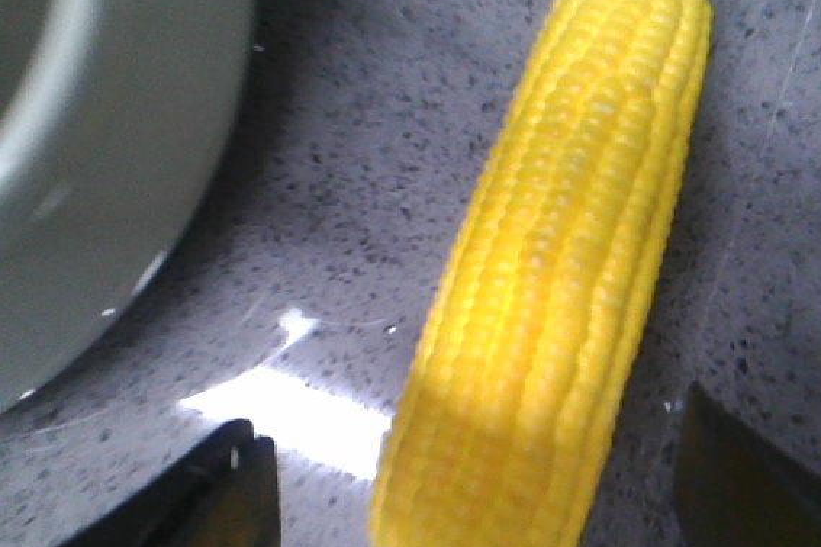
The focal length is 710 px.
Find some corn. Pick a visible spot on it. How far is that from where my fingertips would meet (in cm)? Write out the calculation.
Where the fingertips would meet: pixel (476, 464), depth ≈ 11.7 cm
Corn: pixel (496, 451), depth ≈ 15.2 cm
Forward = object depth − fingertip depth = 15.2 − 11.7 = 3.5 cm
Right of the fingertips ≈ 0.5 cm
Down from the fingertips ≈ 0.7 cm
Distance = √(forward² + right² + down²) = √(3.5² + 0.5² + 0.7²) = 3.6 cm
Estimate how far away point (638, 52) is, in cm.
16.4
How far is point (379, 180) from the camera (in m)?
0.210
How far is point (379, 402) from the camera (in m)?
0.202
